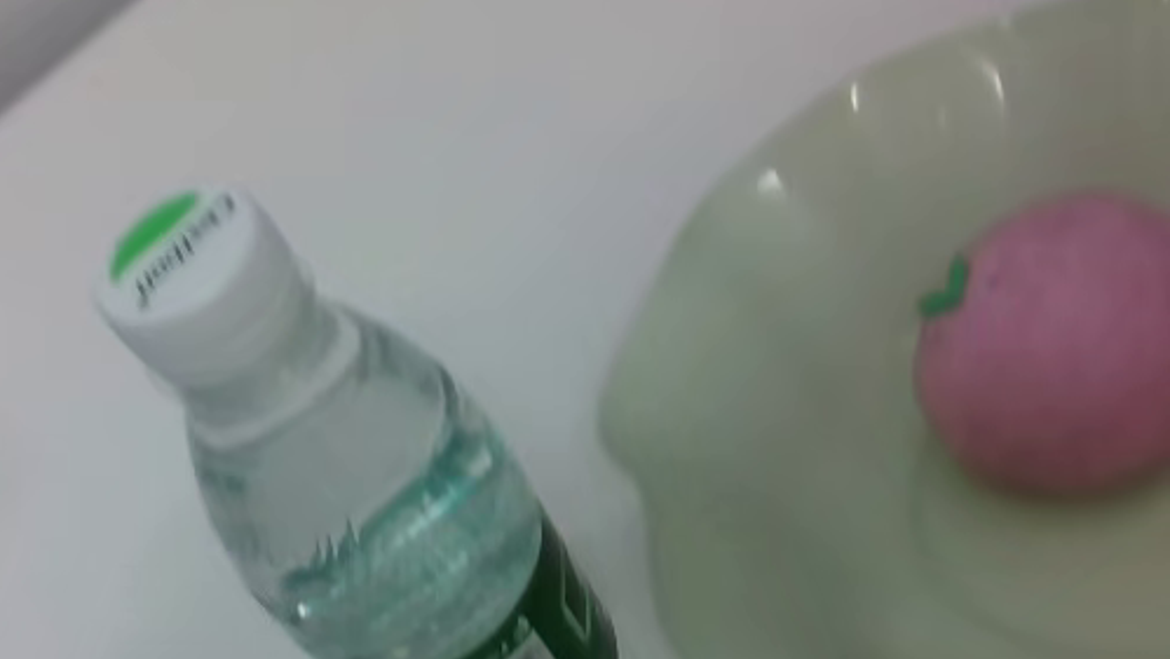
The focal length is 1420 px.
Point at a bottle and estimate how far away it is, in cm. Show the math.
Pixel: (385, 561)
Edge pixels: (254, 595), (489, 420)
Size in the image = sqrt((489 - 254)**2 + (595 - 420)**2) = 293 px
Actual size ~ 5.8 cm
Depth = focal length * actual size / size in the image = 1420 * 5.8 / 293 = 28.1 cm
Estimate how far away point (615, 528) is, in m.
0.386
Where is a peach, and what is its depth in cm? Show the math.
Pixel: (1053, 338)
Edge pixels: (1042, 205), (1042, 493)
Size in the image = 493 - 205 = 288 px
Actual size ~ 6.4 cm
Depth = focal length * actual size / size in the image = 1420 * 6.4 / 288 = 31.6 cm
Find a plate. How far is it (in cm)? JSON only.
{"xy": [772, 540], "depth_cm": 33.5}
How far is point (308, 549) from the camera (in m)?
0.263
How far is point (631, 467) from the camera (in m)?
0.324
